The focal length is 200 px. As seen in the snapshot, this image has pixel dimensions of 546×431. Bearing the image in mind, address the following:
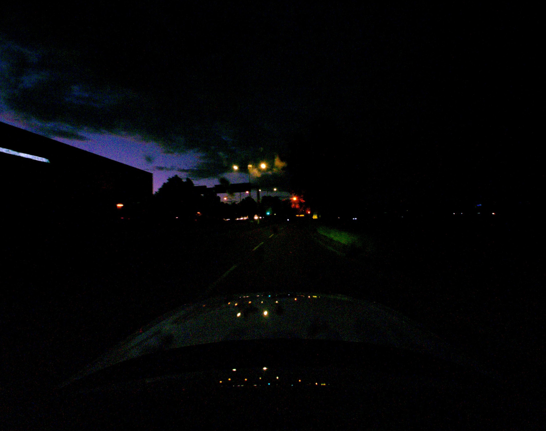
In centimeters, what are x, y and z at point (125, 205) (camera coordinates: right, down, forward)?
(-3862, -232, 5204)

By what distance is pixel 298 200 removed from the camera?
33.2m

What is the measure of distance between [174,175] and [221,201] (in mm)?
18621

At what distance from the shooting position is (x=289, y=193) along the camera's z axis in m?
34.2

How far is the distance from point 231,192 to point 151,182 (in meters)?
37.8

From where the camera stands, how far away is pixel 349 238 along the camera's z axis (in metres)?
8.64

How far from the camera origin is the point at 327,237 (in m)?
12.1

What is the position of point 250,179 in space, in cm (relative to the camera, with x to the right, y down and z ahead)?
(-364, -464, 2774)

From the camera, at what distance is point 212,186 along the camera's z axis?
123 feet

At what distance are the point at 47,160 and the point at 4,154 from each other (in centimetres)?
525

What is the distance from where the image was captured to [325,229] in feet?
43.4

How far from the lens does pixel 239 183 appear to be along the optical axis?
38.1 meters

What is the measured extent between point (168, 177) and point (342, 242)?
5900 cm

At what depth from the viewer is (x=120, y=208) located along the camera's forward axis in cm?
4281

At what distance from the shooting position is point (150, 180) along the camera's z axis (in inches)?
2401

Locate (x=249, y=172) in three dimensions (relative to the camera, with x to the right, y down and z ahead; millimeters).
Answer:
(-3690, -5601, 27817)
